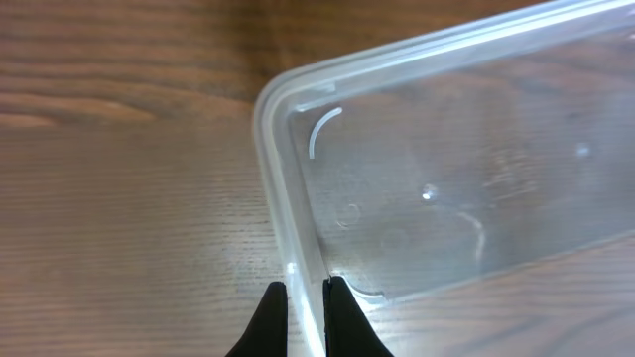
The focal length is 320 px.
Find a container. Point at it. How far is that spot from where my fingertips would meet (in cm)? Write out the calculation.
Where the fingertips would meet: pixel (317, 293), depth ≈ 9.5 cm
Container: pixel (446, 143), depth ≈ 22.7 cm
Forward = object depth − fingertip depth = 22.7 − 9.5 = 13.2 cm
Right of the fingertips ≈ 9.0 cm
Down from the fingertips ≈ -5.9 cm
Total distance = √(forward² + right² + down²) = √(13.2² + 9.0² + (-5.9)²) = 17.0 cm
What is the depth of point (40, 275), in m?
0.216
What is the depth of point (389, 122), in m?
0.220
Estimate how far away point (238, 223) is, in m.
0.223
